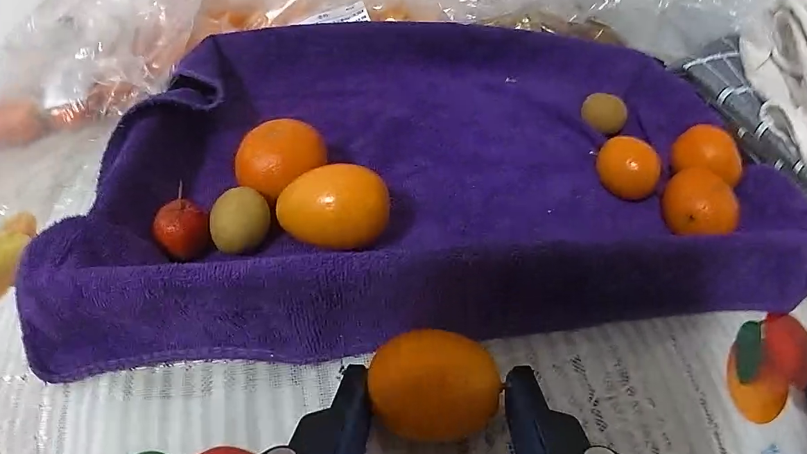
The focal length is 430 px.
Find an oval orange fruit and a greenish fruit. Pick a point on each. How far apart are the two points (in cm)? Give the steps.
Oval orange fruit: at (435, 383), depth ~ 10.5 cm
Greenish fruit: at (238, 215), depth ~ 14.0 cm
Difference in the image plane ~ 8.5 cm
Depth difference = 14.0 - 10.5 = 3.5 cm
Straight-line distance = sqrt(difference in the image plane**2 + depth difference**2) = sqrt(8.5**2 + 3.5**2) = 9.2 cm
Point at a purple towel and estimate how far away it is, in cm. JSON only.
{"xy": [428, 99], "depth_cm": 24.0}
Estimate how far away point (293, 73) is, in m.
0.238
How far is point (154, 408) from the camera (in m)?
0.112
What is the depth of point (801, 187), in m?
0.242
